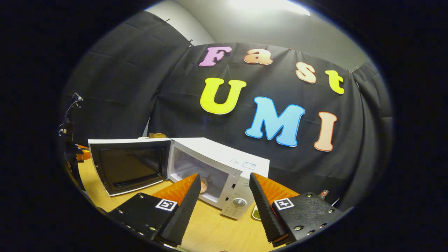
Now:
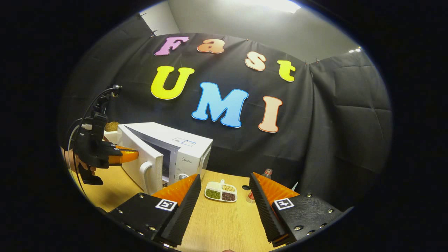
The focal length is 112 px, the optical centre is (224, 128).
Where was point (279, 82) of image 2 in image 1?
[331, 95]
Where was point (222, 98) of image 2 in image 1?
[278, 115]
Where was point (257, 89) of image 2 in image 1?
[312, 104]
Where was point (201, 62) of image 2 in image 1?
[251, 74]
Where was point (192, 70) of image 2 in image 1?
[244, 83]
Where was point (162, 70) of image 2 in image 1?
[210, 82]
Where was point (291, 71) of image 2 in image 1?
[340, 82]
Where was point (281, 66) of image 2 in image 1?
[330, 77]
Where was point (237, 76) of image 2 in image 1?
[290, 90]
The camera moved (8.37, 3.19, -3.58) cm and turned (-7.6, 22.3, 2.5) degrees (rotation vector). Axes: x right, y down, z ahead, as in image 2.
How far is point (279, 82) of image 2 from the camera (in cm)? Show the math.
Same point in image 1: (331, 95)
Lens distortion: too large to triangulate
Estimated depth ≈ 75.3 cm
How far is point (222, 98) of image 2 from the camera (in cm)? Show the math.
Same point in image 1: (278, 115)
Lens distortion: too large to triangulate
Estimated depth ≈ 73.8 cm
